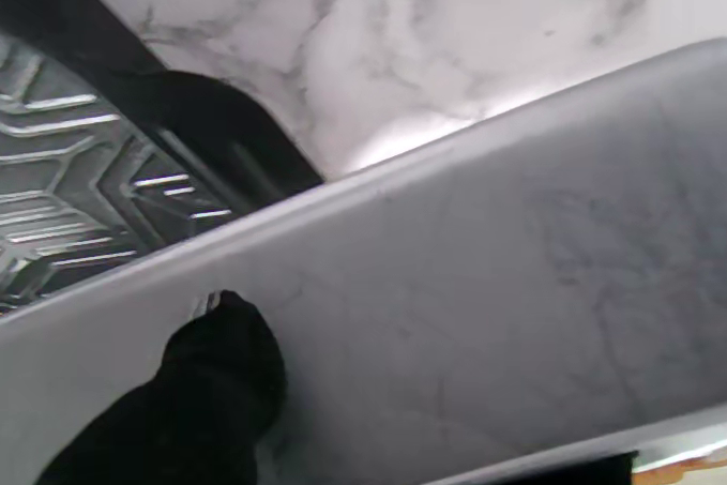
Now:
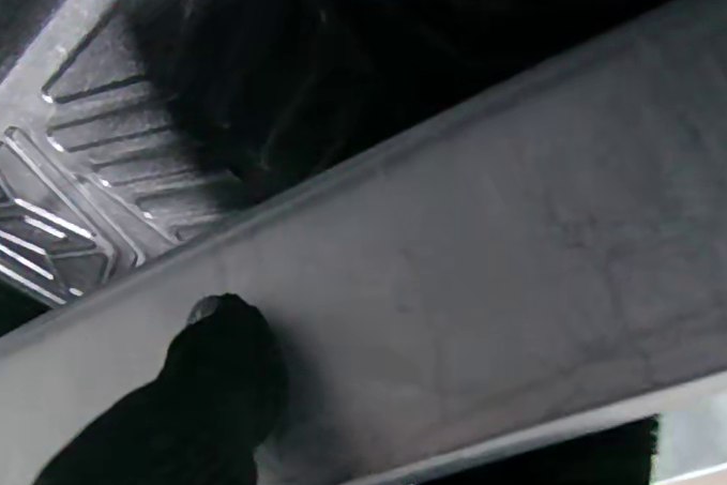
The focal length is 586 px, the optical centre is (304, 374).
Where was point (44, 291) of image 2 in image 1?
out of view
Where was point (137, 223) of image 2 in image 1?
out of view
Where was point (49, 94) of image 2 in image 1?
out of view
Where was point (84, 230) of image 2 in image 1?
out of view
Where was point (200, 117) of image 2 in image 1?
out of view
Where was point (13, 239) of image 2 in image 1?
out of view
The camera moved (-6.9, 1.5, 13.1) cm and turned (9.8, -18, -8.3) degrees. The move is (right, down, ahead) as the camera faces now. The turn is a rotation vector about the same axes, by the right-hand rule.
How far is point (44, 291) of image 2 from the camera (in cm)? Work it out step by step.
Match in image 1: out of view, so can't triangulate
Depth ≈ 30.3 cm
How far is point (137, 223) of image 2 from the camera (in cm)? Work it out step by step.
Match in image 1: out of view, so can't triangulate
Depth ≈ 24.2 cm
